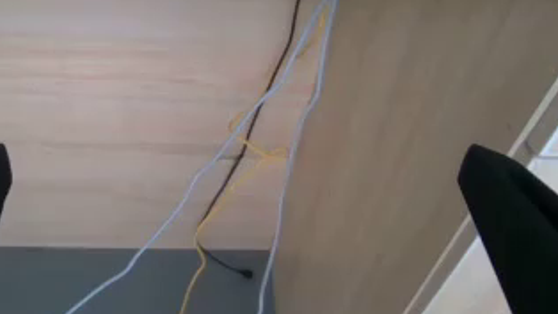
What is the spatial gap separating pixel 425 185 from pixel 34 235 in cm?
96.2

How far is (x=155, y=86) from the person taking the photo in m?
1.01

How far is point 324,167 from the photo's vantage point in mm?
967

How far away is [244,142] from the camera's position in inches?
43.79

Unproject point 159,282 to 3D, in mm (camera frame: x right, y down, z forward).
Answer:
(-266, 281, 1272)

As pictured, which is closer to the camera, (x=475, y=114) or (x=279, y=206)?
(x=475, y=114)

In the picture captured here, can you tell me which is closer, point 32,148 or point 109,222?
point 32,148

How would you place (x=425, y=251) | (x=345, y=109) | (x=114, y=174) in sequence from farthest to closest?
(x=114, y=174)
(x=345, y=109)
(x=425, y=251)

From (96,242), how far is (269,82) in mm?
581

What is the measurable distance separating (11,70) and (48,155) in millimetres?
204

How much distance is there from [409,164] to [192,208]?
67.3 centimetres

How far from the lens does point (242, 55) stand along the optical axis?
3.225 ft

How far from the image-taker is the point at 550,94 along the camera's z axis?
443mm

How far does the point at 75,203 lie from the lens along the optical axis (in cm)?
119.8

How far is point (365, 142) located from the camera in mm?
794

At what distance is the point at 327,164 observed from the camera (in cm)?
94.6

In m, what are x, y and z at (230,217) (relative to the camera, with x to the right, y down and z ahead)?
(-0.107, 0.132, 1.268)

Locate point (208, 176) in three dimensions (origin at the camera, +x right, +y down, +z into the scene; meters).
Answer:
(-0.142, 0.040, 1.173)

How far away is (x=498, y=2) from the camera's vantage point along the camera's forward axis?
1.698 feet

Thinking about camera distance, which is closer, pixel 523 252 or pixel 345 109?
pixel 523 252

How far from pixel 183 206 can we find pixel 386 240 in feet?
2.02

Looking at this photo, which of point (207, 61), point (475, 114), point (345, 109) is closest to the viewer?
point (475, 114)

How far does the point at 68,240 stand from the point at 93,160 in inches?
10.78
